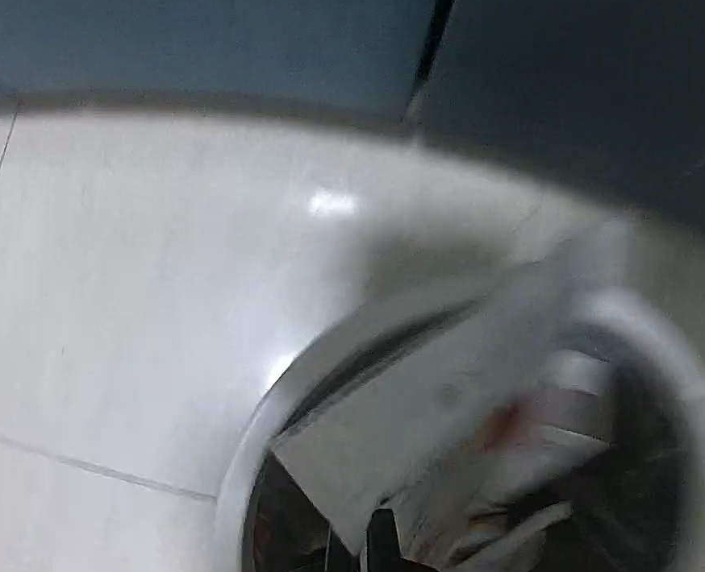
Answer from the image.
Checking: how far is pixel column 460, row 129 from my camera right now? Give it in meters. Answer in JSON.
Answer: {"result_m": 0.386}
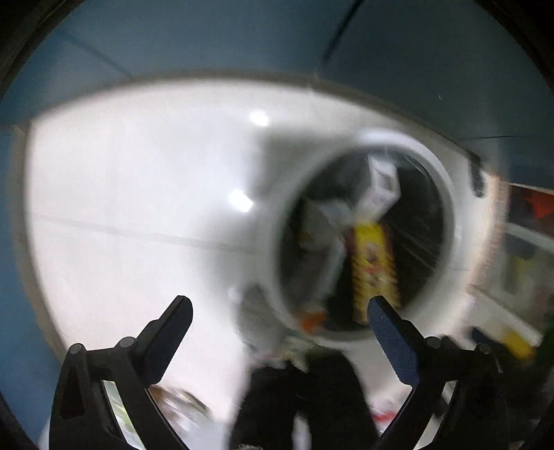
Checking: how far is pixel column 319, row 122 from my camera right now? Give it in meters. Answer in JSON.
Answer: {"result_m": 0.172}
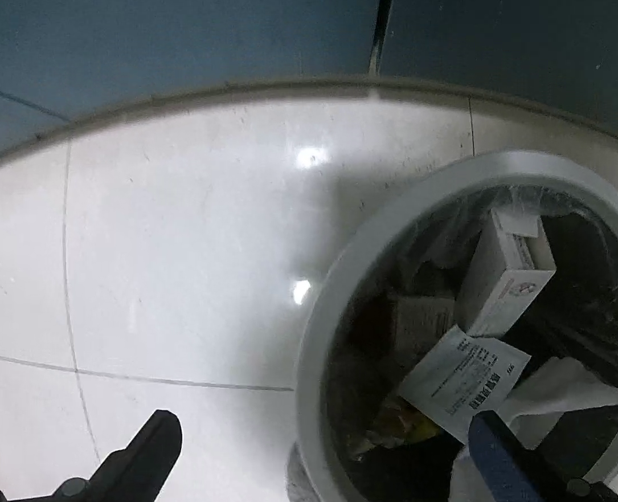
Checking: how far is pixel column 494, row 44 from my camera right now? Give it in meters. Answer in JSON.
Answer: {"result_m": 0.237}
